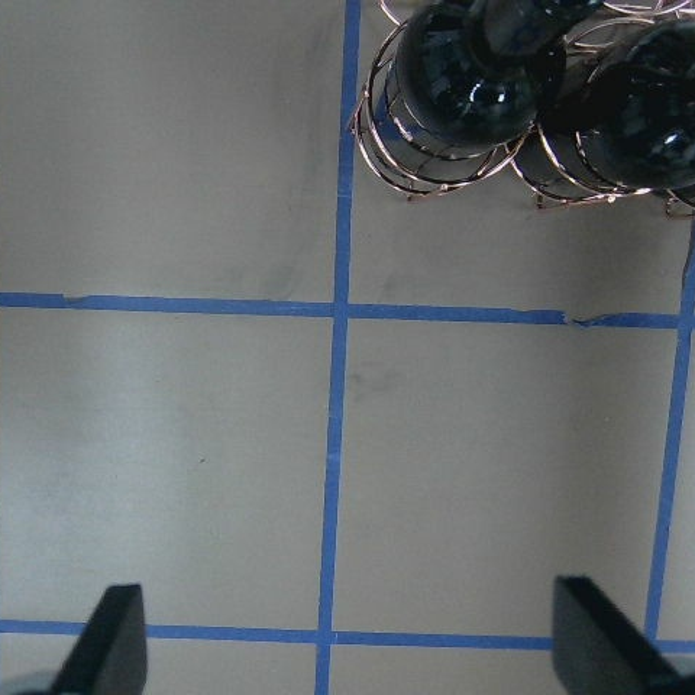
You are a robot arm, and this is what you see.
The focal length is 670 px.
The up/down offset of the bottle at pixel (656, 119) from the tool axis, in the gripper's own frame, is 5.6 inches up.
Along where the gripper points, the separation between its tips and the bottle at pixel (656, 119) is 5.2 inches.
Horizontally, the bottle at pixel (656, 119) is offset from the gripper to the right.
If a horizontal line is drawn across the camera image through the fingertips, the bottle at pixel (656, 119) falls above it.
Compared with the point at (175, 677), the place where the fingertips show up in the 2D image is higher.
